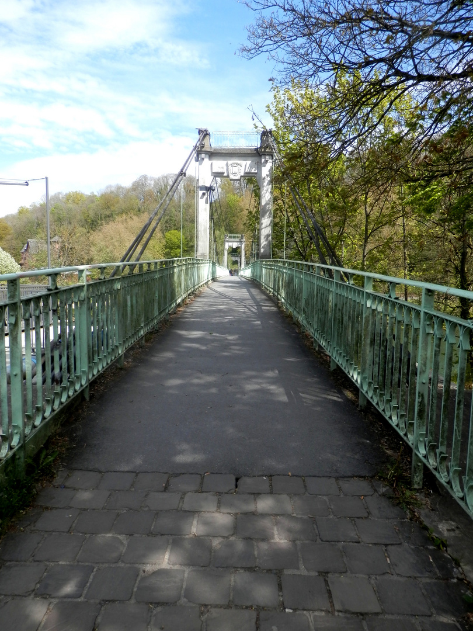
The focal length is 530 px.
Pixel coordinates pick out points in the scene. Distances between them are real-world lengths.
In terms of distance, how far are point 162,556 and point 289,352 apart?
4.41 metres

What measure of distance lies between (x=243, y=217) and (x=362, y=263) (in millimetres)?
42001

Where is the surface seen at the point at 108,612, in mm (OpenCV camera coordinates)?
(-470, 1089, 1942)

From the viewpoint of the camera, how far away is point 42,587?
2.07m

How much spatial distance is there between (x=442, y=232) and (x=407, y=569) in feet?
37.4

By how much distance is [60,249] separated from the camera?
46.8 metres

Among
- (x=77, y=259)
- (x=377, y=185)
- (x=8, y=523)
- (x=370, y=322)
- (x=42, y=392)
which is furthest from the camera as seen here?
(x=77, y=259)

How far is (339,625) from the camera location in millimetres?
1896

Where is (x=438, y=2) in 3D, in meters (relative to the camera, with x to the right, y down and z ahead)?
(2.01, -3.11, 5.26)

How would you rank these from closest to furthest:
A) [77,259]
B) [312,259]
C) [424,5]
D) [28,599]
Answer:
1. [28,599]
2. [424,5]
3. [312,259]
4. [77,259]

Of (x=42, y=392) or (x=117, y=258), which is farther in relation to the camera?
(x=117, y=258)

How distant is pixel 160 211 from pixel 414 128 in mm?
10177

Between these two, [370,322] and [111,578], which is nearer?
[111,578]

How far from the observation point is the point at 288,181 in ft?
27.8

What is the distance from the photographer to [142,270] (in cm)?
654

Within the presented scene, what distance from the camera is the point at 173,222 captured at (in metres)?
58.7

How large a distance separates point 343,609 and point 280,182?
7113 millimetres

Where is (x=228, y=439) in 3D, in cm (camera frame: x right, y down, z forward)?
(-6, 84, 358)

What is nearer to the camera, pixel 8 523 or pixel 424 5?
pixel 8 523

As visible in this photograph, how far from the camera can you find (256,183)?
93.8ft

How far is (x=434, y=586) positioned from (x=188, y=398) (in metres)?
2.68

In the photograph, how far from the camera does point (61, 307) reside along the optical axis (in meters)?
3.53

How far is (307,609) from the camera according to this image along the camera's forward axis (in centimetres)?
197
